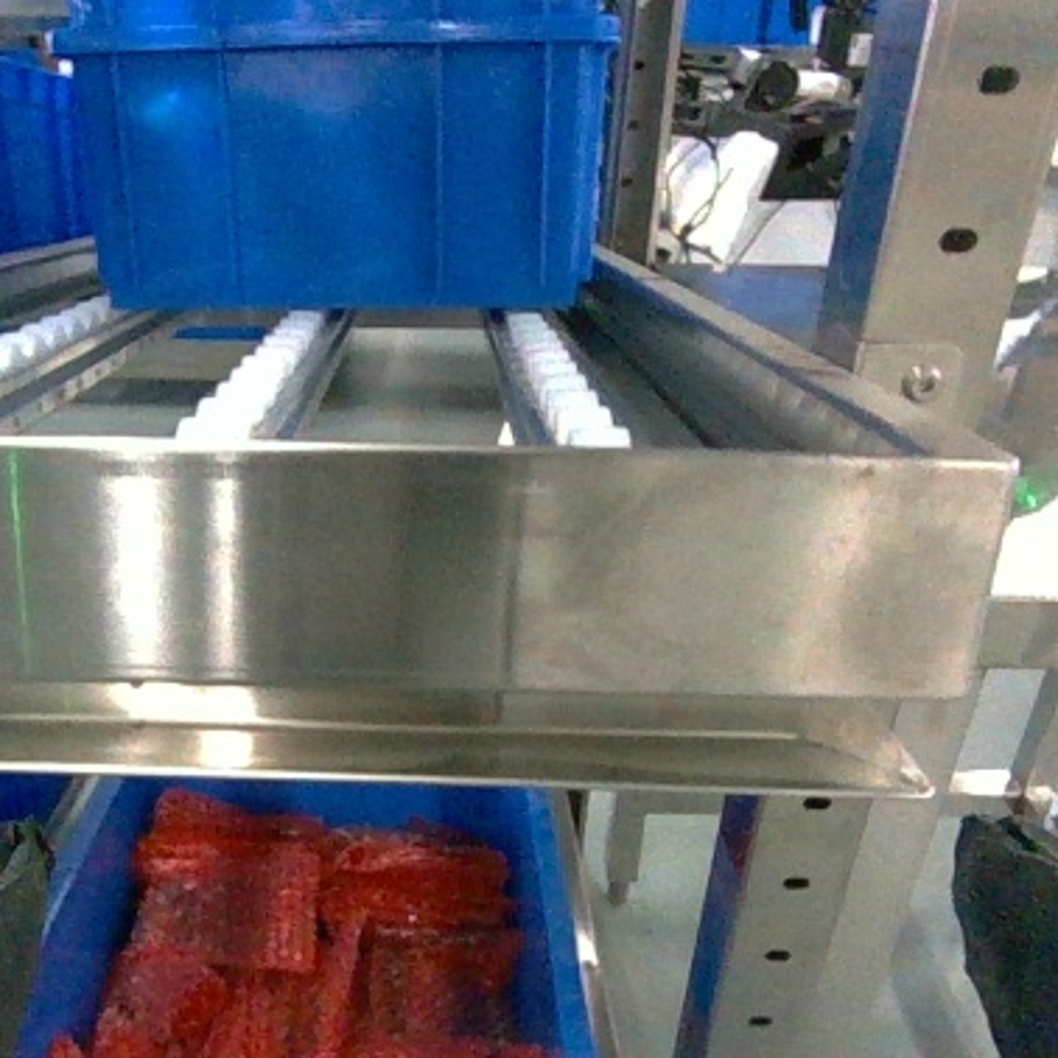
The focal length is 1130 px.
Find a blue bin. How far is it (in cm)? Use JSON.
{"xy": [90, 891], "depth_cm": 81.3}
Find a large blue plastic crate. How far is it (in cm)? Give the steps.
Position in the image: (379, 163)
Edges: (84, 178), (596, 159)
Size in the image = √((596 − 84)² + (178 − 159)²) = 512 px
True size ≈ 33.3 cm
Distance = focal length × true size ÷ size in the image = 1130 × 33.3 ÷ 512 = 73.5 cm
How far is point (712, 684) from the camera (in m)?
0.313
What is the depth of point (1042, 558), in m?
0.512
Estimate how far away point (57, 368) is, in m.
0.649
